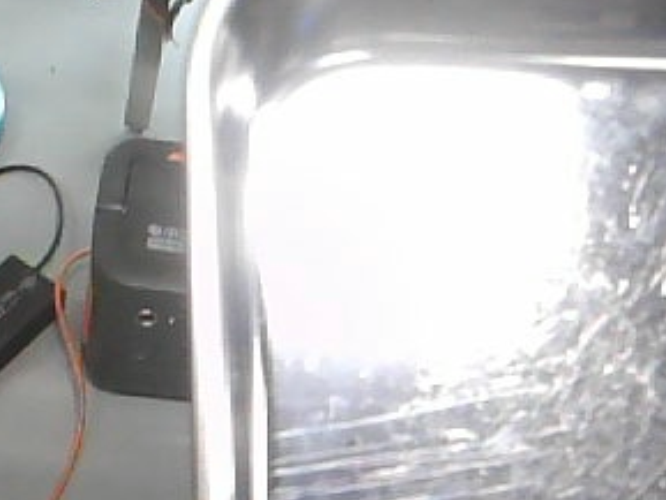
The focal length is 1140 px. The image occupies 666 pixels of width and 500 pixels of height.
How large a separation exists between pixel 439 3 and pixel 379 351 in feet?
0.209

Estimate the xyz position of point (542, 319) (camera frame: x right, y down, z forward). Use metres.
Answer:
(0.031, 0.010, 0.175)

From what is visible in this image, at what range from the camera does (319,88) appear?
195mm

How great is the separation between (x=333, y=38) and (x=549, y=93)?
3.7 centimetres

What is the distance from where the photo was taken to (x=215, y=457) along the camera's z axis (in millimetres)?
124

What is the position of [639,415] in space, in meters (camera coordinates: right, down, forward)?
(0.045, 0.025, 0.174)

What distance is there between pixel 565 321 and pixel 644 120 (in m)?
0.041

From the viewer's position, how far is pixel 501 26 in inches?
7.92

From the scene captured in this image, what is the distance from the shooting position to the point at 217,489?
11.8 centimetres

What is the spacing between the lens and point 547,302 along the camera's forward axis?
0.176 metres

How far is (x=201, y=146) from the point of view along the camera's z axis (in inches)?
6.53

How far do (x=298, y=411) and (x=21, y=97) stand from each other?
4.919ft

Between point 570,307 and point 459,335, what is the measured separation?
0.018 metres

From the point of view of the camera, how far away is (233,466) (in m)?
0.129

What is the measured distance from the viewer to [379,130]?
0.188 meters

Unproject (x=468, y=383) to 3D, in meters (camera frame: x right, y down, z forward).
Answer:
(0.019, 0.019, 0.168)

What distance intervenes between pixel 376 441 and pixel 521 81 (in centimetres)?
6.9

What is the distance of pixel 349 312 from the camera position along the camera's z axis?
17.2 cm

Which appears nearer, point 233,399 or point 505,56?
point 233,399

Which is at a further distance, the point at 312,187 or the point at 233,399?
the point at 312,187
